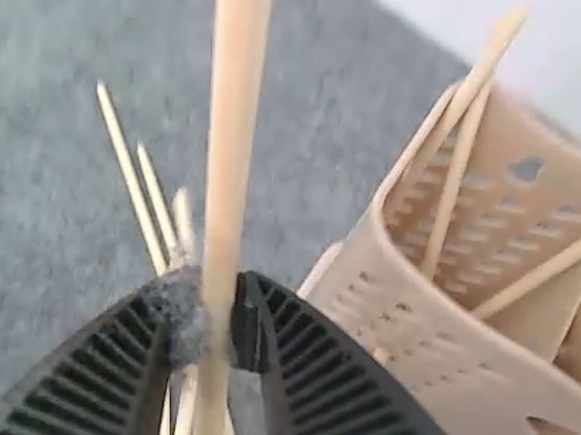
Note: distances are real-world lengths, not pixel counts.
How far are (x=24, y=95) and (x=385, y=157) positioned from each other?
208mm

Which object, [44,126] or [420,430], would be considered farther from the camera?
[44,126]

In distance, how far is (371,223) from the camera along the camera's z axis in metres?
0.200

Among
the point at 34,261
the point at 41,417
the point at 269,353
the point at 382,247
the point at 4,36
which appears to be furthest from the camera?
the point at 4,36

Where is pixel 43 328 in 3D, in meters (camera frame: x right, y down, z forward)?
(-0.119, 0.053, 0.306)

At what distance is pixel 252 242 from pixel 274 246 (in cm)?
1.2

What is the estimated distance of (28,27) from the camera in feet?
1.185

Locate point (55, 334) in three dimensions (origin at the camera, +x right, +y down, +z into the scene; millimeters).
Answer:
(-113, 56, 307)

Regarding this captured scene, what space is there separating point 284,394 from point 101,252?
24.5 cm

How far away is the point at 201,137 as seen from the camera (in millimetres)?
358

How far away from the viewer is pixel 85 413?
0.292 ft

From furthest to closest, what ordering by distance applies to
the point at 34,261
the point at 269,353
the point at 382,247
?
the point at 34,261 → the point at 382,247 → the point at 269,353

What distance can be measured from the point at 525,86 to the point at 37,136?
11.60 inches

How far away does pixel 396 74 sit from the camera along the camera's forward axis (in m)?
0.399

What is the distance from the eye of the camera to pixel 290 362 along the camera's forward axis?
0.107 metres

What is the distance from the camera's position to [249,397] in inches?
12.33

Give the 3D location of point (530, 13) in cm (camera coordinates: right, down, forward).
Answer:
(13.6, -11.6, 36.1)

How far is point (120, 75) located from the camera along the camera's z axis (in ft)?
1.187

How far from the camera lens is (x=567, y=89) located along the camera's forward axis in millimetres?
387

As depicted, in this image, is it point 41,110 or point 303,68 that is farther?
point 303,68

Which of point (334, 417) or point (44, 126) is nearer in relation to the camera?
point (334, 417)

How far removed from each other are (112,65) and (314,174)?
0.134 m

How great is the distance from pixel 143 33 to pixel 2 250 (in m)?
0.151
